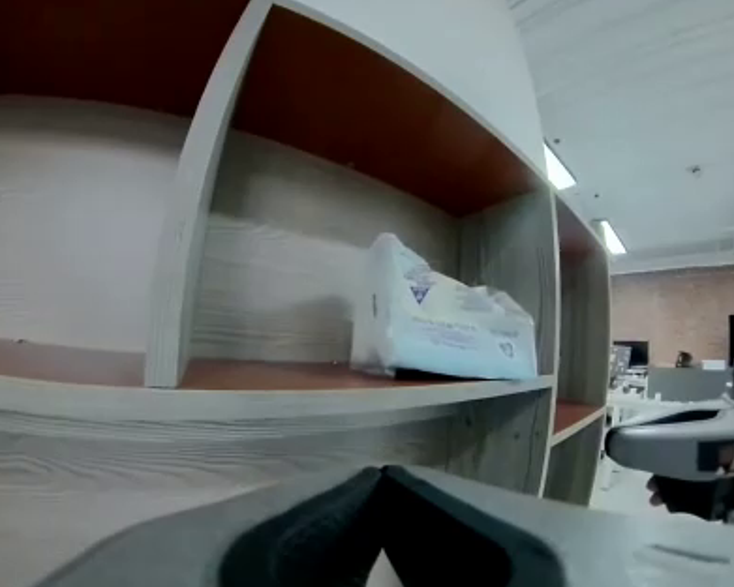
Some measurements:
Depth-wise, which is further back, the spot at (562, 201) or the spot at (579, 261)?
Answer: spot at (579, 261)
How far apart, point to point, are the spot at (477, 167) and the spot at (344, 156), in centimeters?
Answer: 13.3
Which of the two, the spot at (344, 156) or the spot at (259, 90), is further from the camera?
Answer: spot at (344, 156)
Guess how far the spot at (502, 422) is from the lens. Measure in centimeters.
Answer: 27.1
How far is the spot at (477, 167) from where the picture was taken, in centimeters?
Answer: 26.9
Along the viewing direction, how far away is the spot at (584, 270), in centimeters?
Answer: 43.0
